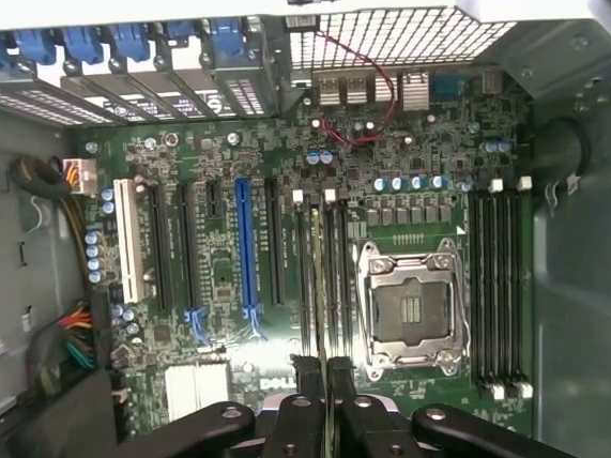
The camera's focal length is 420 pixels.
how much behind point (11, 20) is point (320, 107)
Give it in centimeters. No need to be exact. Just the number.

15

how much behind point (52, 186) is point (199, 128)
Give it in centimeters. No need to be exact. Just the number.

5

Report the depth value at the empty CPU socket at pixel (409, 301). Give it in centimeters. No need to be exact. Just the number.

31

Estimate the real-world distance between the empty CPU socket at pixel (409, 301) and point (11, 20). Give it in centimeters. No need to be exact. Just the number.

27

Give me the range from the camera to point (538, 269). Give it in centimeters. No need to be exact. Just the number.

30

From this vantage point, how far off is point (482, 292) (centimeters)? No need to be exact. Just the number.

31

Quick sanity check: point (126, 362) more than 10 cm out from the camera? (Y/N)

Y

